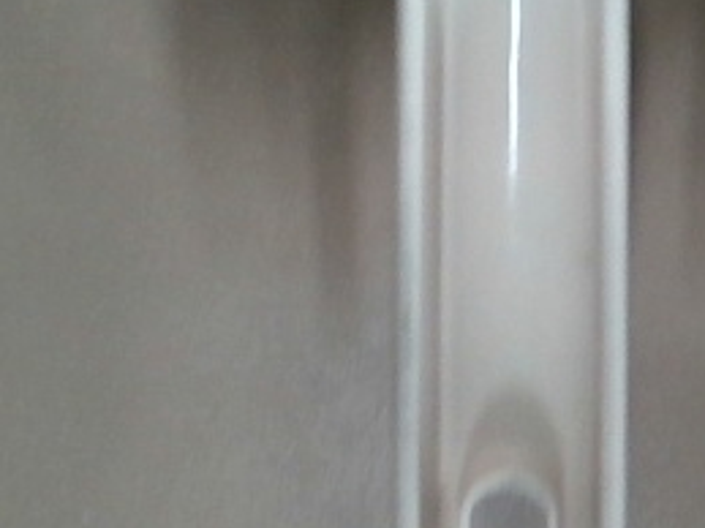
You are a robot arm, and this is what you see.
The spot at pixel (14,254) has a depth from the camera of 23.0 centimetres.
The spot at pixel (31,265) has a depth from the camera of 23.1 centimetres.
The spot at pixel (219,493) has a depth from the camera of 24.0 centimetres.
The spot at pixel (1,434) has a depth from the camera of 24.3 centimetres.
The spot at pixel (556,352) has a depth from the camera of 15.3 centimetres.
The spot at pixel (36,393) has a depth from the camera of 23.9 centimetres.
